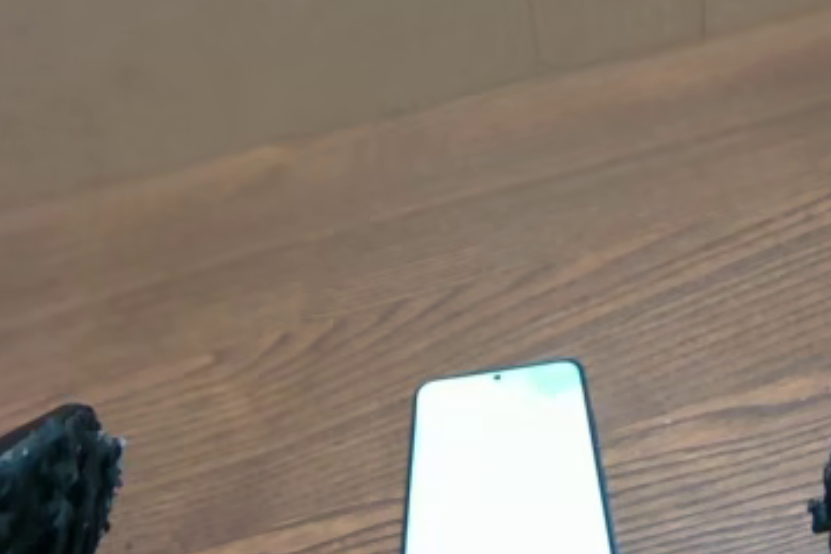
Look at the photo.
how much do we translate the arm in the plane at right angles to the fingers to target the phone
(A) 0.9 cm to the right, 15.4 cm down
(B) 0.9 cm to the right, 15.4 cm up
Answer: (A)
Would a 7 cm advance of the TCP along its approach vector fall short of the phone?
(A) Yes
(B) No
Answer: (A)
